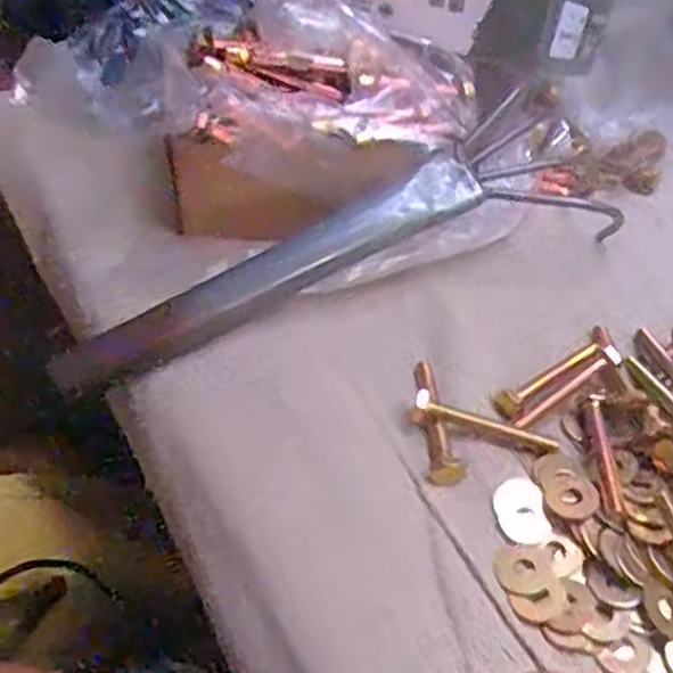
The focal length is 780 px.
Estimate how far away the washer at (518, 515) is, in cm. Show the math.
Edge pixels: (523, 476), (523, 545)
Real size ≈ 2.8 cm
Size in pixels = 545 - 476 = 69 px
Distance = focal length * real size / size in pixels = 780 * 2.8 / 69 = 31.7 cm
